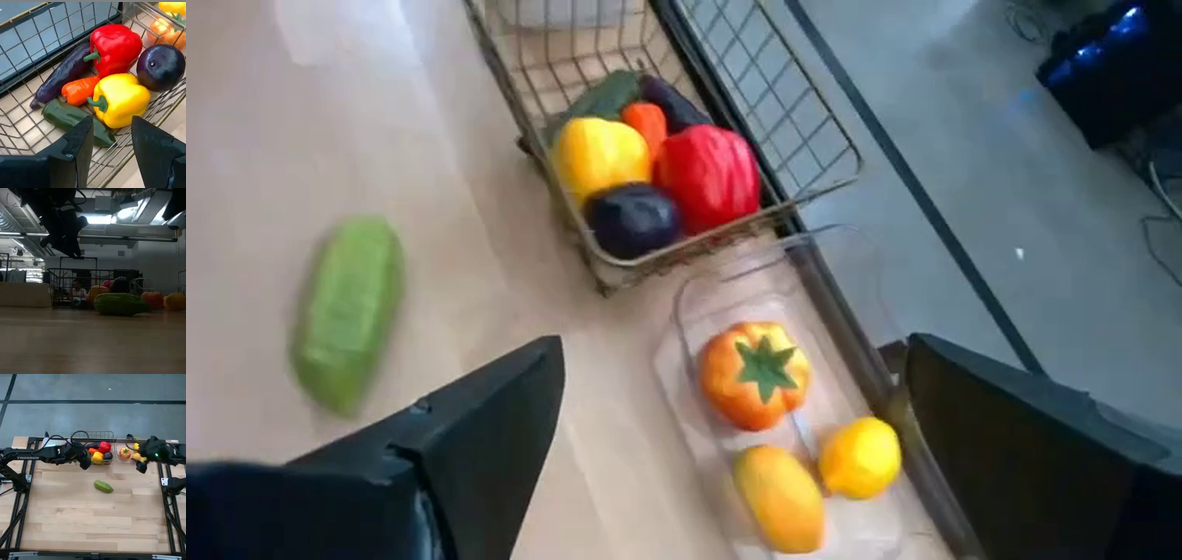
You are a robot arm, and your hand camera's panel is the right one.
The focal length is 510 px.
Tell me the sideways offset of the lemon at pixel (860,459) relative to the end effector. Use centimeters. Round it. Should be 12cm to the right.
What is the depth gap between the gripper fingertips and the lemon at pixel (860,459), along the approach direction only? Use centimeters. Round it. Close to 20cm.
